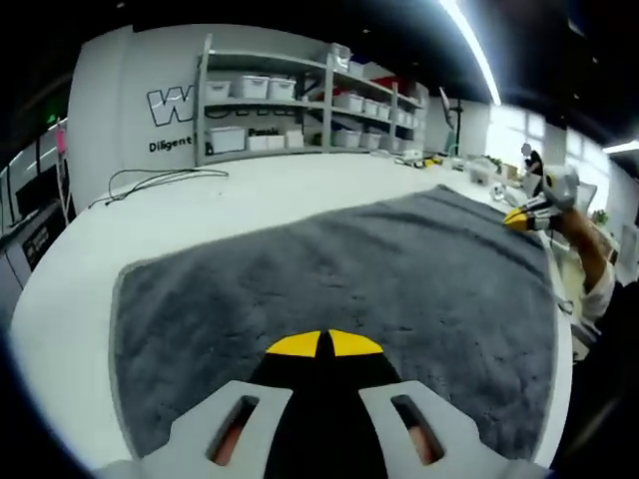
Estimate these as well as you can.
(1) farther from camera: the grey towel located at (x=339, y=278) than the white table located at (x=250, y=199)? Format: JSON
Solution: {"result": false}
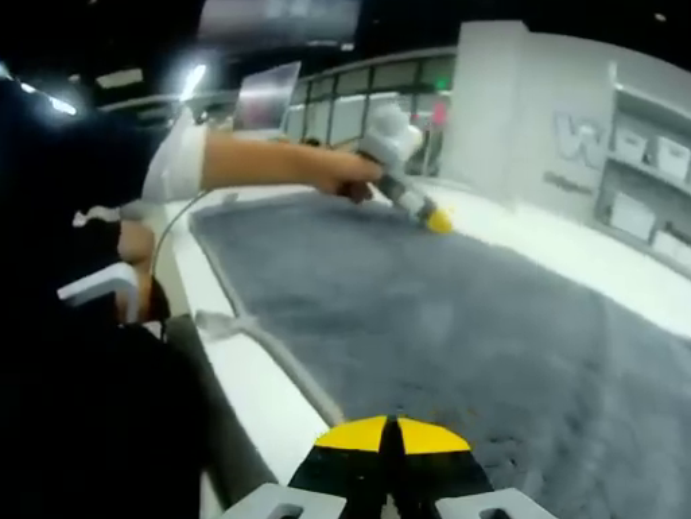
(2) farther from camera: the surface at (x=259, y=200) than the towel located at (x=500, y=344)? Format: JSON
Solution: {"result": true}
